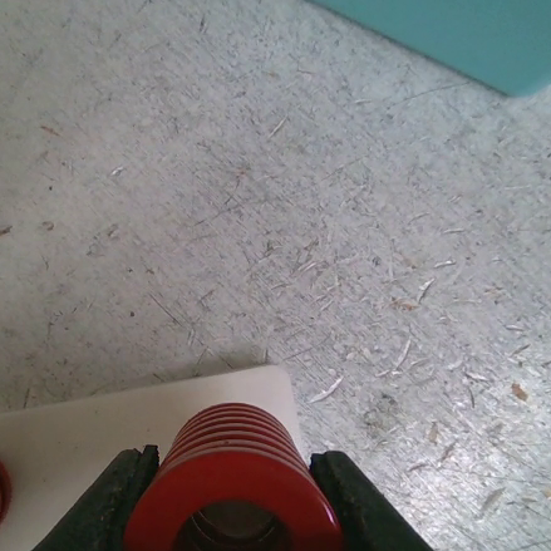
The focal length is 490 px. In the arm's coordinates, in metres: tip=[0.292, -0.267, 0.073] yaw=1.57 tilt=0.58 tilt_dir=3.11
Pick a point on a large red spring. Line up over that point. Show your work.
Large red spring: at (231, 447)
Spot straight below the gripper: (237, 479)
Error right in the image ≈ -0.001 m
Error up in the image ≈ 0.009 m
Image right, in the arm's axes = (cos(yaw), sin(yaw)) = (cos(1.57), sin(1.57)) = (0.001, 1.000)
Image up, in the arm's axes = (-sin(yaw), cos(yaw)) = (-1.000, 0.001)
Move = error right · image right + error up · image up = -0.001 · (0.001, 1.000) + 0.009 · (-1.000, 0.001) = (-0.009, -0.001) m
Target = tip + move = (0.292, -0.267) + (-0.009, -0.001) = (0.283, -0.268) m
Distance to move = √((-0.009)² + (-0.001)²) = 0.009 m
Lined up before the move (within 0.02 m)? 0.009 < 0.02, so yes
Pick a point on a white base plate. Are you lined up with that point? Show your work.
White base plate: at (75, 428)
Spot straight below the gripper: (237, 479)
Error right in the image ≈ -0.050 m
Error up in the image ≈ 0.003 m
Image right, in the arm's axes = (cos(yaw), sin(yaw)) = (cos(1.57), sin(1.57)) = (0.001, 1.000)
Image up, in the arm's axes = (-sin(yaw), cos(yaw)) = (-1.000, 0.001)
Move = error right · image right + error up · image up = -0.050 · (0.001, 1.000) + 0.003 · (-1.000, 0.001) = (-0.003, -0.050) m
Target = tip + move = (0.292, -0.267) + (-0.003, -0.050) = (0.289, -0.317) m
Distance to move = √((-0.003)² + (-0.050)²) = 0.050 m
Lined up (within 0.02 m)? 0.050 ≥ 0.02, so no
